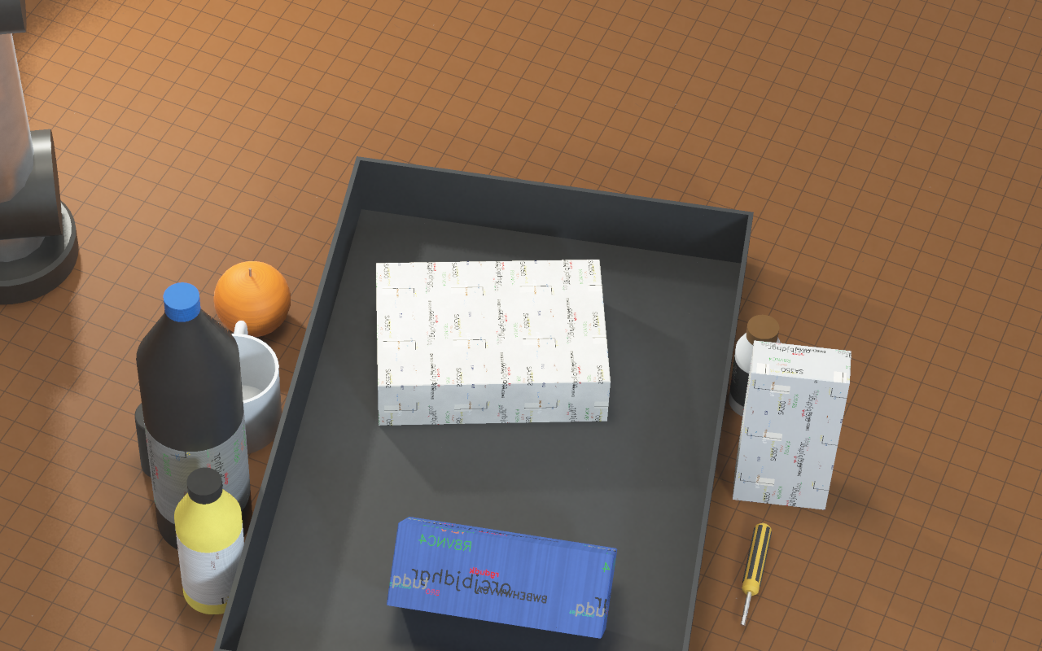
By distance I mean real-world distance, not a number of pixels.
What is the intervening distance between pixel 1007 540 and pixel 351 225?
0.72 m

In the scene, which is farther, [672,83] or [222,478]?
[672,83]

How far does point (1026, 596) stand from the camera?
2413mm

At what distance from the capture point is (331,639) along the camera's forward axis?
7.737 feet

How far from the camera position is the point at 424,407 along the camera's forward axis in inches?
98.34

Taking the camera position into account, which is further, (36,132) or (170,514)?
(36,132)

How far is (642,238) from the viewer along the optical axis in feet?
8.73

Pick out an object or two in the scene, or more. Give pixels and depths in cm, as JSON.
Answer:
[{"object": "bottle", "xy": [207, 541], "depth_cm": 229.0}, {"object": "screwdriver", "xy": [755, 565], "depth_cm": 240.8}]

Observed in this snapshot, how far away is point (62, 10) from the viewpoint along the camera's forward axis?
9.446 ft

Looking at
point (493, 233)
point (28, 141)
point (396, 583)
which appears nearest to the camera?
point (396, 583)

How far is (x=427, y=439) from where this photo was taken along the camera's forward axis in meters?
2.51

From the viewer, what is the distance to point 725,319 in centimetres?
261.5

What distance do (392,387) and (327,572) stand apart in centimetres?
18.8

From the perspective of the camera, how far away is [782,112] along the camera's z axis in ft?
9.22

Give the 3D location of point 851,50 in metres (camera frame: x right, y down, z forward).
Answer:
(0.360, -0.299, 2.874)

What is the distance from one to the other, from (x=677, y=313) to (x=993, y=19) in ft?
1.88

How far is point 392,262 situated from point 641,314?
0.840 ft

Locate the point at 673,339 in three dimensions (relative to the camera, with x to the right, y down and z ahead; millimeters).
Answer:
(150, 14, 2596)
